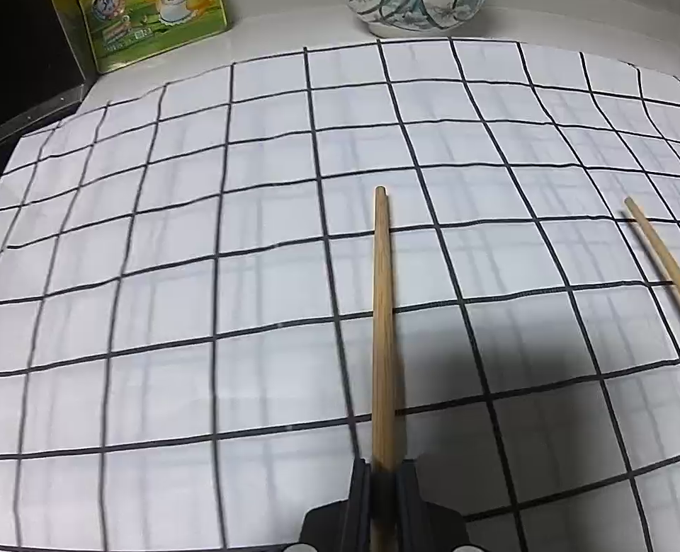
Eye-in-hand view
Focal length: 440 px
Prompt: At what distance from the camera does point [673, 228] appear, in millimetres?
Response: The camera is 181 millimetres from point [673, 228].

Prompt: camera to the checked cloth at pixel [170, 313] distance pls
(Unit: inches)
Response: Approximately 6.6 inches.

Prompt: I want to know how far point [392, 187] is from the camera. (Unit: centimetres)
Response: 19.8 centimetres from the camera.

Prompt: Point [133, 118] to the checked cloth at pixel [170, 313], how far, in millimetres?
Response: The distance is about 160 millimetres.

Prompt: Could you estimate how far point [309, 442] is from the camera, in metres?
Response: Its depth is about 0.133 metres.

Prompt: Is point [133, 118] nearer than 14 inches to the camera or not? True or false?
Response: true

